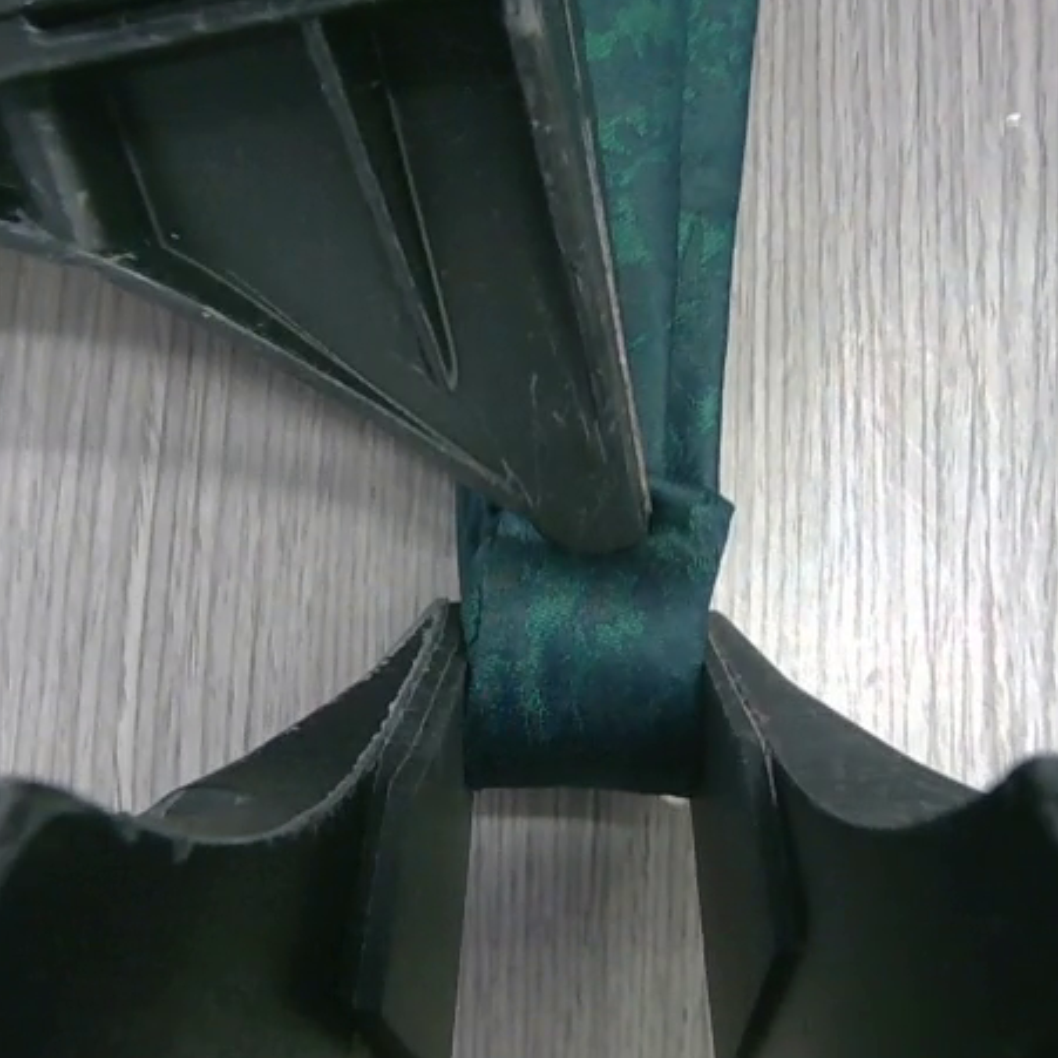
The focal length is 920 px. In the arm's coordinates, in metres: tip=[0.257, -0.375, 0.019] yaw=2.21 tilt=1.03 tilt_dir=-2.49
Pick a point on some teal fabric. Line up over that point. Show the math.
Teal fabric: at (587, 646)
Spot straight below the gripper: (582, 629)
Gap right in the picture ≈ 0.002 m
Gap up in the picture ≈ -0.003 m
Picture right, in the arm's axes = (cos(yaw), sin(yaw)) = (cos(2.21), sin(2.21)) = (-0.597, 0.803)
Picture up, in the arm's axes = (-sin(yaw), cos(yaw)) = (-0.803, -0.597)
Move = gap right × picture right + gap up × picture up = 0.002 × (-0.597, 0.803) + (-0.003) × (-0.803, -0.597) = (0.001, 0.003) m
Goal = tip + move = (0.257, -0.375) + (0.001, 0.003) = (0.258, -0.372) m
Length of the move = √(0.001² + 0.003²) = 0.003 m
Lined up before moving (within 0.02 m)? 0.003 < 0.02, so yes
